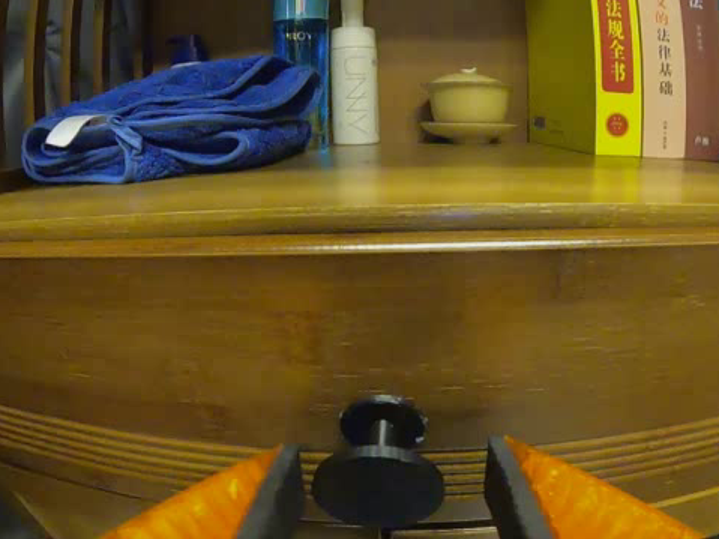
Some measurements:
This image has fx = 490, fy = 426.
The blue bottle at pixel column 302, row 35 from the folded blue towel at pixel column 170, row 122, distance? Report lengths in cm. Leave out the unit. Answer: 21.9
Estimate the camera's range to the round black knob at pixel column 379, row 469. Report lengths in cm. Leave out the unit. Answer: 12.6
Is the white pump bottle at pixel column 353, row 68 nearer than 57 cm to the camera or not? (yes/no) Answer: Yes.
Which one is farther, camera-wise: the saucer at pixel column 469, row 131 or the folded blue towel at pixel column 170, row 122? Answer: saucer
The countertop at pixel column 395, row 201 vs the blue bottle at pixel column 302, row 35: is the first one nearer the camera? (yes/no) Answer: Yes.
